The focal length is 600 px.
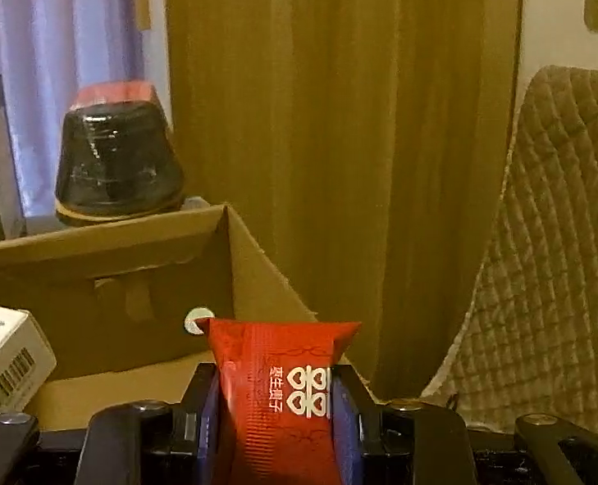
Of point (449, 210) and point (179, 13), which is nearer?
point (179, 13)

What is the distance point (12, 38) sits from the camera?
4.356ft

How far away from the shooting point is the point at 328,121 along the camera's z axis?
31.68 inches

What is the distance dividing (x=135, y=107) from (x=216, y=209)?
0.170 metres

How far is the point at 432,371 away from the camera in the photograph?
1.070 m

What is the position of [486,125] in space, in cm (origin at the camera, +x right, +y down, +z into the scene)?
(28.0, -17.3, 87.9)

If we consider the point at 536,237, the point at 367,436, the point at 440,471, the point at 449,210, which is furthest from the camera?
the point at 449,210

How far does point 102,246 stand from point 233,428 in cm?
32.6

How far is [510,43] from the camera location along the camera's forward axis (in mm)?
829

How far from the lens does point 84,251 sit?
42.3 centimetres

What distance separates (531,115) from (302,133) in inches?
11.93

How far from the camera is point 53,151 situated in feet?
4.760

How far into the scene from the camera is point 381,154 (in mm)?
849

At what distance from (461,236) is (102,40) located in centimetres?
97.1

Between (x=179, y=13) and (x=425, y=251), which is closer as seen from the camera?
(x=179, y=13)

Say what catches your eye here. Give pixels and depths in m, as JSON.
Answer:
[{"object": "red snack packet", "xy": [280, 396], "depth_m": 0.131}]

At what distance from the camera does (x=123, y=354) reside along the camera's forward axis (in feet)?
1.542

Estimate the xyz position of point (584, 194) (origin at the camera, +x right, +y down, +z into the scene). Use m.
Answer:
(0.335, -0.055, 0.666)
